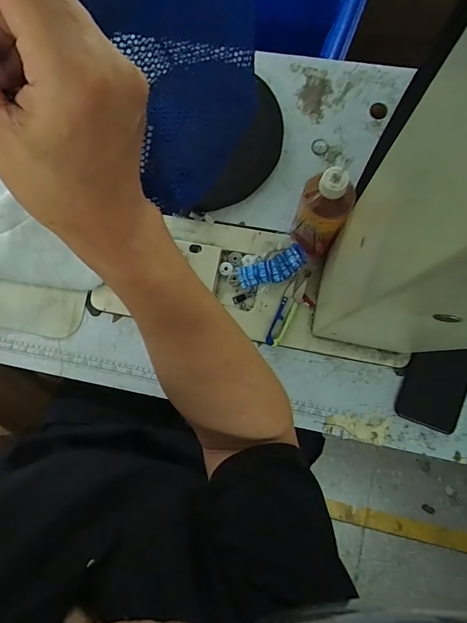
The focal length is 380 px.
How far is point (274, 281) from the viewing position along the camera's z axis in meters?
0.57

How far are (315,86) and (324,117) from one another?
57 millimetres

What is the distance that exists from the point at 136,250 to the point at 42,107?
82 millimetres

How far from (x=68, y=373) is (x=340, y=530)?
94.3cm

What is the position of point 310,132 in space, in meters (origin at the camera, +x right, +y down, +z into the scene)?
(0.126, -0.293, 0.618)

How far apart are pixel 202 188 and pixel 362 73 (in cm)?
32.3

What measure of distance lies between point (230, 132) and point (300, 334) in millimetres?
338

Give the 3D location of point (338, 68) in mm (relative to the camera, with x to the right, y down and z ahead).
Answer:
(173, -400, 620)

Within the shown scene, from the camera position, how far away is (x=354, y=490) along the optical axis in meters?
1.09

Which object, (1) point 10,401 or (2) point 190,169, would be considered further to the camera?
(1) point 10,401

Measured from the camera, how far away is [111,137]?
17.1cm

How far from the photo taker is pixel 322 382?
1.846 ft

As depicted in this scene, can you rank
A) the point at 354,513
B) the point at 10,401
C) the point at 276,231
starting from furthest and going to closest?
1. the point at 354,513
2. the point at 10,401
3. the point at 276,231

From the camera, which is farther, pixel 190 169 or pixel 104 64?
pixel 190 169

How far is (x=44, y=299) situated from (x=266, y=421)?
1.539 feet

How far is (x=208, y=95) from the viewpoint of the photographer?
60.0 centimetres

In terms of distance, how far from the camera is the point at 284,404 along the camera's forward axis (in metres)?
0.33

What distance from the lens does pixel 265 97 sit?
606 millimetres

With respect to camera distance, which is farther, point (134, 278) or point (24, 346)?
point (24, 346)

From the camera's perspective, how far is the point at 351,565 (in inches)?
44.15

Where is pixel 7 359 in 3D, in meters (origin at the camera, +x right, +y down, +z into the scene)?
(-0.372, 0.080, 0.622)

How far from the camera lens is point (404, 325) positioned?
0.54 metres

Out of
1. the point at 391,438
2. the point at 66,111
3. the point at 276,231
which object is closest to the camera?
the point at 66,111
